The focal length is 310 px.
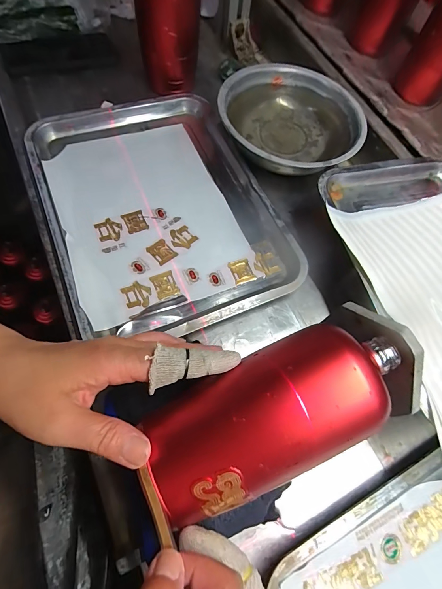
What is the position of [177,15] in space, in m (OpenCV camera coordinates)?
(-0.055, -0.351, 0.386)

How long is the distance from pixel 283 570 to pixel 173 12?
1.960 ft

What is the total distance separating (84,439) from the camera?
178 mm

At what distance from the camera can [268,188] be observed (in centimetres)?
44.5

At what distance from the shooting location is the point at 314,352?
0.21 m

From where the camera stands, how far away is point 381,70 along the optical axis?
21.14 inches

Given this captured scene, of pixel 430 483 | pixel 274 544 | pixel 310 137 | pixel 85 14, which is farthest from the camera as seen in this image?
pixel 85 14

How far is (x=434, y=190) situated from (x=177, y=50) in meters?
0.40

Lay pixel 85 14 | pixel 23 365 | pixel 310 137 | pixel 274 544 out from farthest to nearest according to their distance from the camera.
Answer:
pixel 85 14 → pixel 310 137 → pixel 274 544 → pixel 23 365

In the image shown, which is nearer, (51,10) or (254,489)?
(254,489)

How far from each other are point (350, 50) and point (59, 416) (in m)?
0.71

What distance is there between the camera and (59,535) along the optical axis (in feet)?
0.89

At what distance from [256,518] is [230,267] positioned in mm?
245

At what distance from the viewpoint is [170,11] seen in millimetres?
381

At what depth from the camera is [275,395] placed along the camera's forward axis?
0.664 ft

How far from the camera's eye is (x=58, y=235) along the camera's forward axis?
0.34 m

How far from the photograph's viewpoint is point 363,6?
52.8 centimetres

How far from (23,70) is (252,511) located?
25.02 inches

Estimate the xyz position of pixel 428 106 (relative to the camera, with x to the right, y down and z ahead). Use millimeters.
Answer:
(345, -312, 511)

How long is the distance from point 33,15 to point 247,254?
0.51 m

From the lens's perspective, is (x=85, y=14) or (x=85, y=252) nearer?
(x=85, y=252)

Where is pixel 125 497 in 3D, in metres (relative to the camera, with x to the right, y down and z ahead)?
(-0.079, 0.168, 0.253)

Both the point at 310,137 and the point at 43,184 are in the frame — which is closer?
the point at 43,184
